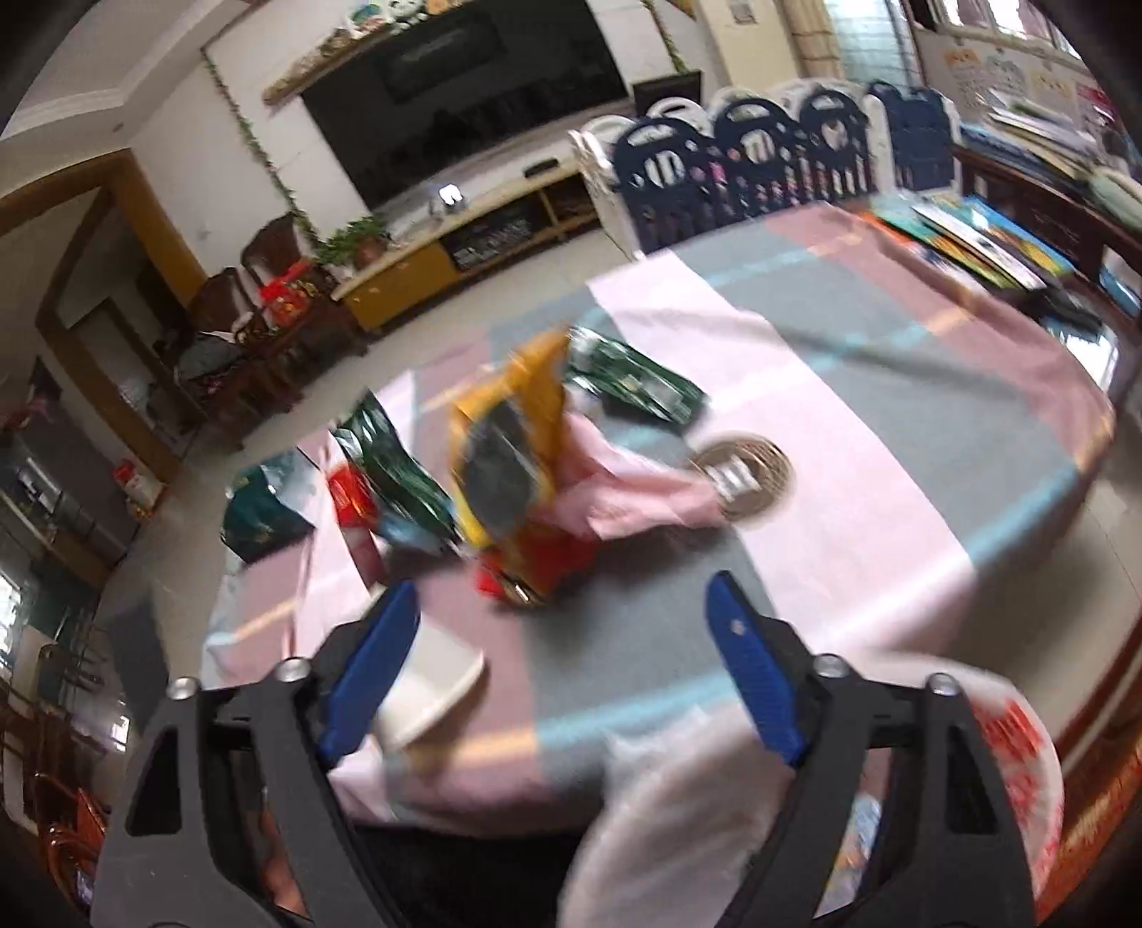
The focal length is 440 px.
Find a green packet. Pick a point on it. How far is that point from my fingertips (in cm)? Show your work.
Where the fingertips would meet: pixel (569, 584), depth ≈ 12.9 cm
Green packet: pixel (600, 365), depth ≈ 37.1 cm
Ahead = object depth − fingertip depth = 37.1 − 12.9 = 24.2 cm
Right of the fingertips ≈ 2.9 cm
Down from the fingertips ≈ -12.0 cm
Distance = √(ahead² + right² + down²) = √(24.2² + 2.9² + (-12.0)²) = 27.2 cm
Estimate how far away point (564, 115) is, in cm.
192.6
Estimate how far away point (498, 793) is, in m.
0.207
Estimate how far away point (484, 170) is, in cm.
209.4
